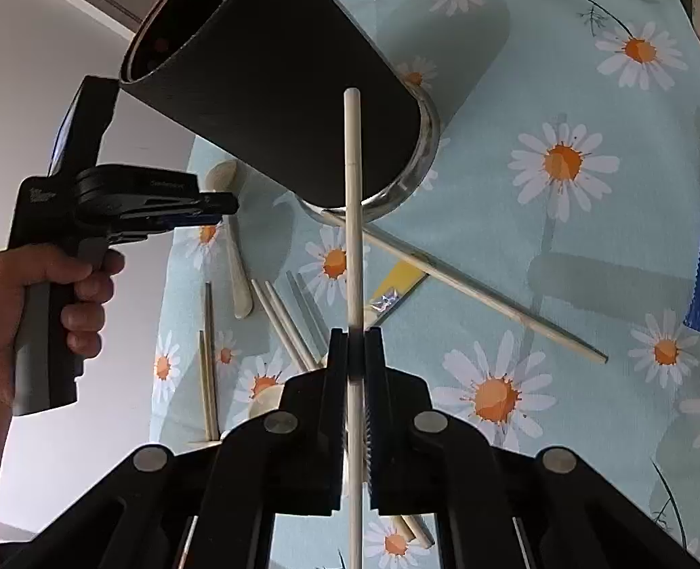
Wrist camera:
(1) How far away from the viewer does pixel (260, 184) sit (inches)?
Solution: approx. 13.1 inches
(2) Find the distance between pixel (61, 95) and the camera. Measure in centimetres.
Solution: approx. 109.3 centimetres
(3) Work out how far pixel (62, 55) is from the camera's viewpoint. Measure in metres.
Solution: approx. 1.063 metres
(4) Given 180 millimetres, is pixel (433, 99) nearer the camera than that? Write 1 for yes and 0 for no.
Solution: 0
